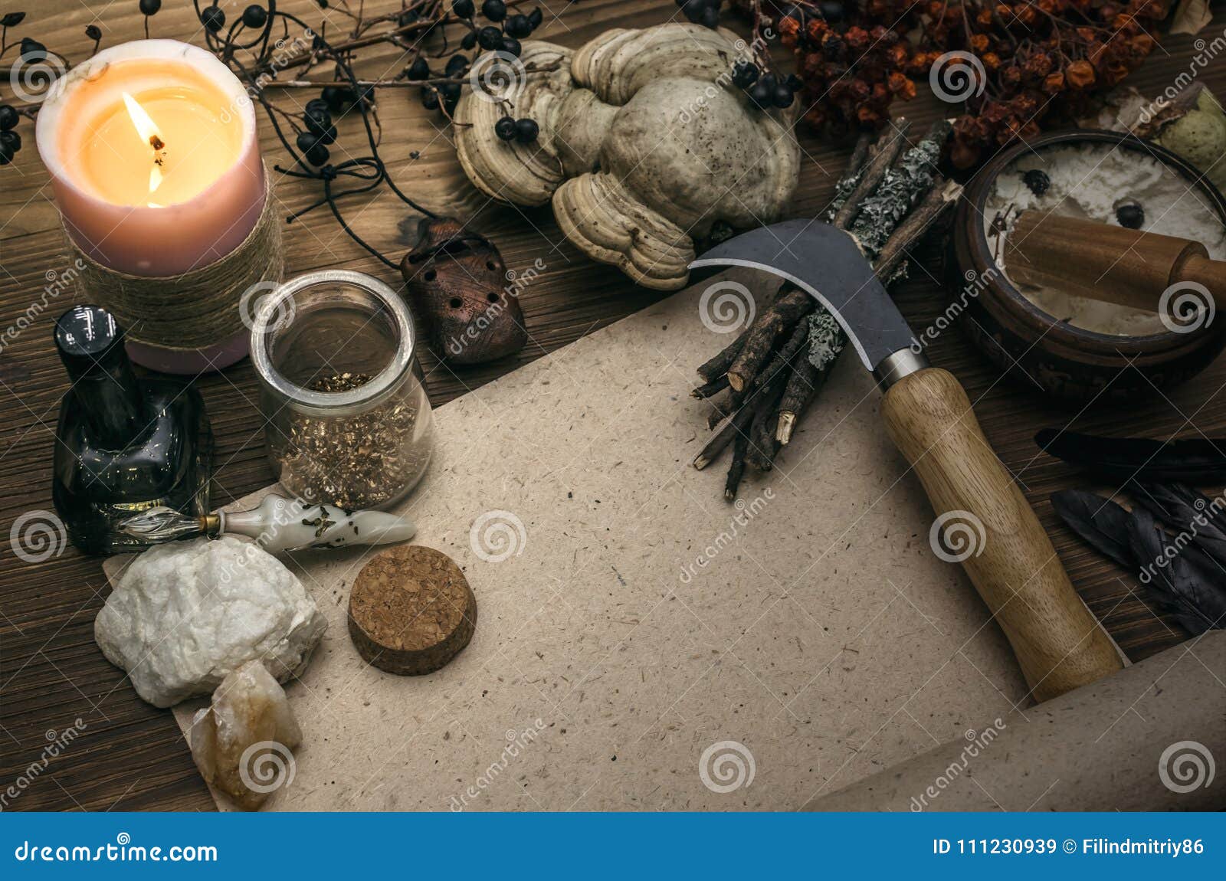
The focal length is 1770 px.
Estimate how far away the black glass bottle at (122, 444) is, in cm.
60.8
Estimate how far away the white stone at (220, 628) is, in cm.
60.6
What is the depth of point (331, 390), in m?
0.624
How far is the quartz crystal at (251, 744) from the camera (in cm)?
59.6
